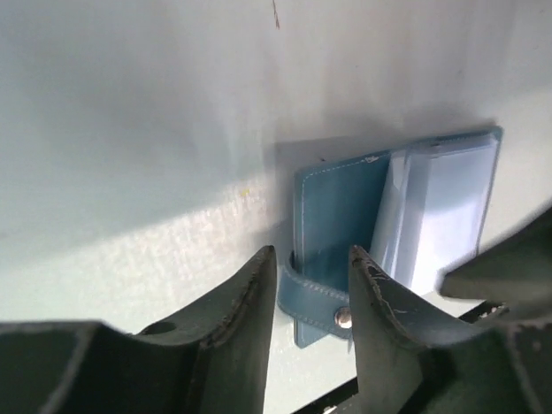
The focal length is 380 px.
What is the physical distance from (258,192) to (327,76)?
61 millimetres

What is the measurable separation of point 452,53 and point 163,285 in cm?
18.8

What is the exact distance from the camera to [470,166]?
21.7 cm

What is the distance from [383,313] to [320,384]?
200mm

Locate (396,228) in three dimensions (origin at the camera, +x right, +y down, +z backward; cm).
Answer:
(6.8, 1.2, -20.6)

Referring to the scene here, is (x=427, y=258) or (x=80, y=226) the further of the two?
(x=427, y=258)

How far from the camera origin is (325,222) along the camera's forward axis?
7.48 inches

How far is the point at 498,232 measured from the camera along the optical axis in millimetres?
282

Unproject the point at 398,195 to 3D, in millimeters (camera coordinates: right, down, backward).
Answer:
(66, -6, -199)

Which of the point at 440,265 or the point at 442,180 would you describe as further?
the point at 440,265

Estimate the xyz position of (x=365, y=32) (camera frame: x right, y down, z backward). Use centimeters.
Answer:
(4.1, -7.9, -16.9)

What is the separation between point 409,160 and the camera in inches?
7.86

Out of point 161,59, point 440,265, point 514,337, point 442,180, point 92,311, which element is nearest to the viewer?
point 514,337

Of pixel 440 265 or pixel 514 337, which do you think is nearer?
pixel 514 337

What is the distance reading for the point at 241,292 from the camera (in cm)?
9.7

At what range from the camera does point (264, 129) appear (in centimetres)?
16.6

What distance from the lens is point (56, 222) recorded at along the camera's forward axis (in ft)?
0.477

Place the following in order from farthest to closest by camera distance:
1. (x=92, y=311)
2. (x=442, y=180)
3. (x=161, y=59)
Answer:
(x=442, y=180) > (x=92, y=311) > (x=161, y=59)

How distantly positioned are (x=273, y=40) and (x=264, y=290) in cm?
10.0

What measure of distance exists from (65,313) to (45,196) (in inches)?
1.96

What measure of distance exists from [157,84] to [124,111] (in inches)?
0.61

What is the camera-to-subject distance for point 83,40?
128 mm

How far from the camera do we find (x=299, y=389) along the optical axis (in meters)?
0.246
